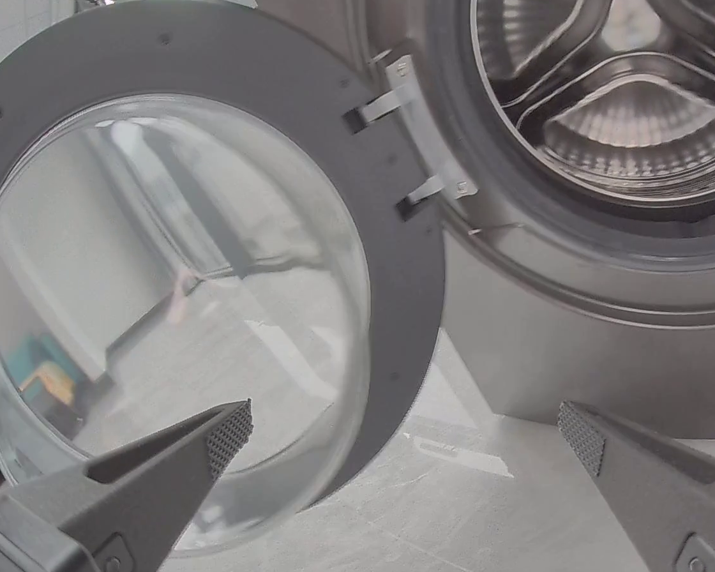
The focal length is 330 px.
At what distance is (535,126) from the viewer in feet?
1.379

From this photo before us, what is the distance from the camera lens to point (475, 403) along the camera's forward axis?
57.7cm

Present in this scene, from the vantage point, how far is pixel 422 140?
0.238 m

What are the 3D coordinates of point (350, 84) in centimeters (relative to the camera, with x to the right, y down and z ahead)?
(-0.8, -14.3, 21.2)

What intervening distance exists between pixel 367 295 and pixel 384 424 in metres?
0.134

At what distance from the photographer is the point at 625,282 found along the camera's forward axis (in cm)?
22.7

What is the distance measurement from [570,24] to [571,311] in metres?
0.376

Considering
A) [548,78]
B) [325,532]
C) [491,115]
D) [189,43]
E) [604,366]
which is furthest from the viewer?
[325,532]

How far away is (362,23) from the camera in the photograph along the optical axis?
218 millimetres

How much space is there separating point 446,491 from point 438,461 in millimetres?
58

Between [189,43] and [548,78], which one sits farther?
[548,78]

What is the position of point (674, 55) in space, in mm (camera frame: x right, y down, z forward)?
(394, -278, 238)

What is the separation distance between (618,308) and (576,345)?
0.073 m

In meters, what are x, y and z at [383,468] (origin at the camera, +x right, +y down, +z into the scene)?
(0.042, 0.336, 0.577)

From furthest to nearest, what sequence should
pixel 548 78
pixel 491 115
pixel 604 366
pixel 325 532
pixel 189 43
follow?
pixel 325 532 > pixel 548 78 > pixel 604 366 > pixel 491 115 > pixel 189 43

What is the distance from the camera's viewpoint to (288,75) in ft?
0.666

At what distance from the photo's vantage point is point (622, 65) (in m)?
0.294

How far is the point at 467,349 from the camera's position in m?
0.427

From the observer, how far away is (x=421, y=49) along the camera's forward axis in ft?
0.684

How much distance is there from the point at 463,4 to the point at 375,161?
5.15 inches

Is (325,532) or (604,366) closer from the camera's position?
(604,366)

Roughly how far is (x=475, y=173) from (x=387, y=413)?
0.230m

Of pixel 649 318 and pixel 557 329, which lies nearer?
pixel 649 318
